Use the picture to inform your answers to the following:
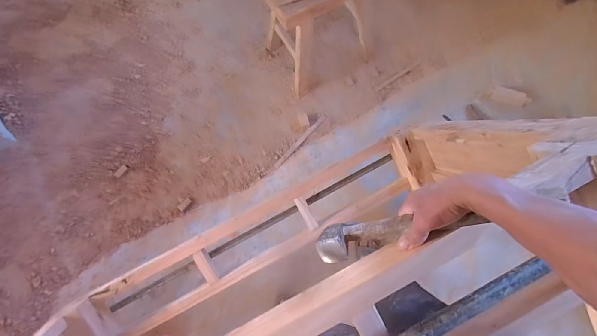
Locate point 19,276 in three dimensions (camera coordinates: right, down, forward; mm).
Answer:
(-1237, 482, 1396)

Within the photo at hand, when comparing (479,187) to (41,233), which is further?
(41,233)

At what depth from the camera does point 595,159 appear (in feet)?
1.41

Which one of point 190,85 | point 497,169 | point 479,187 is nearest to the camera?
point 479,187

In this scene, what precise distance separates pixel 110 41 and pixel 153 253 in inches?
46.08

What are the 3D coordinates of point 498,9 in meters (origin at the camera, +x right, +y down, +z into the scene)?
(0.952, -0.752, 1.498)

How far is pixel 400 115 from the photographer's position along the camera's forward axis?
1.41 metres

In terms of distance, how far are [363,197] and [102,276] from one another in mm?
1184

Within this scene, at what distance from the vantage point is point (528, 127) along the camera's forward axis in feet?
1.97

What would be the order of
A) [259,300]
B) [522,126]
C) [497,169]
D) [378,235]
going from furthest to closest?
[259,300]
[497,169]
[522,126]
[378,235]

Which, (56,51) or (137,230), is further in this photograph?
(56,51)

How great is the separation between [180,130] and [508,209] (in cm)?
147.1

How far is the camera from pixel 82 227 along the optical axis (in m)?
1.44

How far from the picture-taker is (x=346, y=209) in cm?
114.7

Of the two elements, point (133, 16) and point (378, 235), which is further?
point (133, 16)

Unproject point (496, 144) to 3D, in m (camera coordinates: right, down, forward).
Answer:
(0.433, -0.052, 0.690)

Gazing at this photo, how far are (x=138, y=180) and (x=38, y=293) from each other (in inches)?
24.35

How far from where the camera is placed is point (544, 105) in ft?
4.38

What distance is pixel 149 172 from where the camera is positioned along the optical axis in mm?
1504

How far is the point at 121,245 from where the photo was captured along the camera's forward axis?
142.1 cm

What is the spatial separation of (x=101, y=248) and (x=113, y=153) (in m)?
0.45

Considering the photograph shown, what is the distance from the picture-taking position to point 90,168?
151.2 cm

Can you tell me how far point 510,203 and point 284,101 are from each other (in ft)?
4.25
